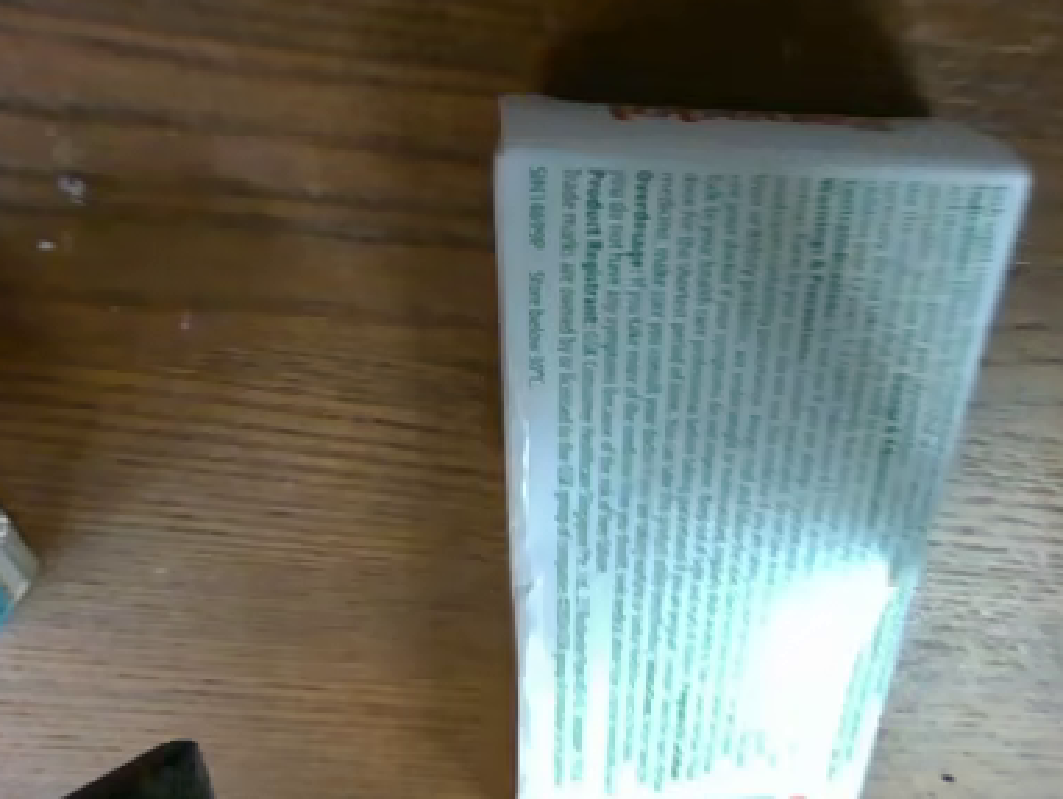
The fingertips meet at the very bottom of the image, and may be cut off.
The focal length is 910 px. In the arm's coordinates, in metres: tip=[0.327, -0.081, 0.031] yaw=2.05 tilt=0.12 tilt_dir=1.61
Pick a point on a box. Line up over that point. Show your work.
Box: at (755, 257)
Where the gripper would land: (638, 672)
Offset right in the picture ≈ 0.011 m
Offset up in the picture ≈ 0.051 m
Picture right, in the arm's axes = (cos(yaw), sin(yaw)) = (cos(2.05), sin(2.05)) = (-0.461, 0.887)
Picture up, in the arm's axes = (-sin(yaw), cos(yaw)) = (-0.887, -0.461)
Move = offset right × picture right + offset up × picture up = 0.011 × (-0.461, 0.887) + 0.051 × (-0.887, -0.461) = (-0.050, -0.014) m
New position = tip + move = (0.327, -0.081) + (-0.050, -0.014) = (0.277, -0.095) m
Distance to move = √((-0.050)² + (-0.014)²) = 0.052 m
Lined up already (within 0.02 m)? 0.052 ≥ 0.02, so no
